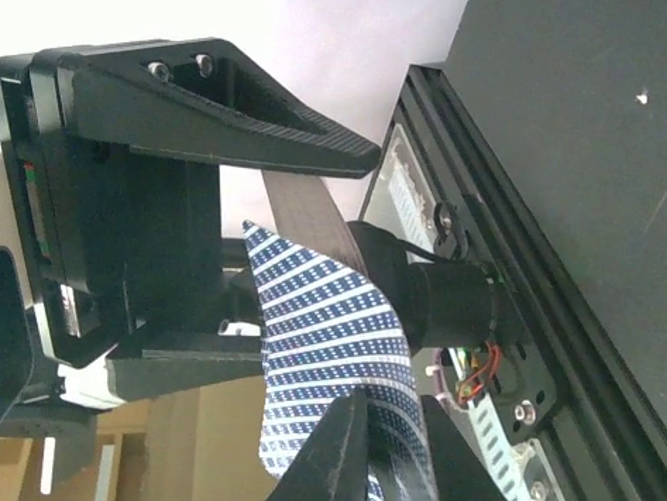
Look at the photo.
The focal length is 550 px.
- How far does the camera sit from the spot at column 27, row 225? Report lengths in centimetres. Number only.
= 16.4
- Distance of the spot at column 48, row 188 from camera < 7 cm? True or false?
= False.
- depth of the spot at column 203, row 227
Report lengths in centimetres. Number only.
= 17.9
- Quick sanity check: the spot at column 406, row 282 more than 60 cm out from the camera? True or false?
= False.
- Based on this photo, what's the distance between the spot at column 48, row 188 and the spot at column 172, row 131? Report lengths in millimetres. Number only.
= 43
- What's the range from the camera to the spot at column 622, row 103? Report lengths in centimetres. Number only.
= 29.9
